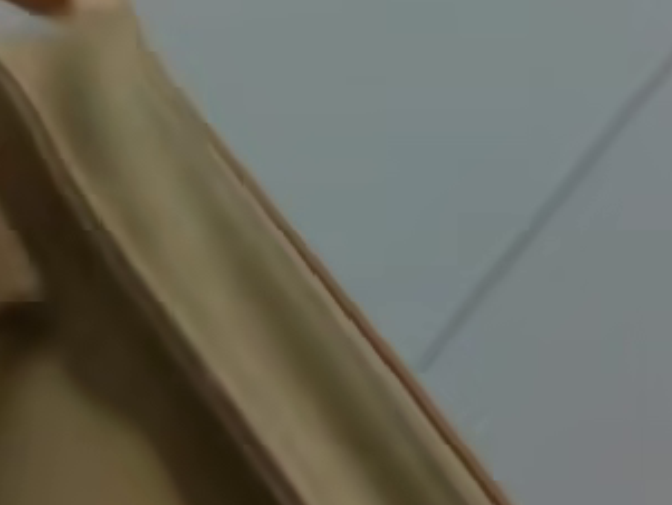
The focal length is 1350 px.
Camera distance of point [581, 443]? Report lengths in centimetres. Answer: 51.8 cm
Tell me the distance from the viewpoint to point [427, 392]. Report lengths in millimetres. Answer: 556 mm
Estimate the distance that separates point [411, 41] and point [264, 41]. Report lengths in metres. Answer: 0.082 m
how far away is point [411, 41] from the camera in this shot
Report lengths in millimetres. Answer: 649 mm
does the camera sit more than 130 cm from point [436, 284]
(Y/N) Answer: N
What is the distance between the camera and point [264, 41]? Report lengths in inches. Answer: 27.0 in
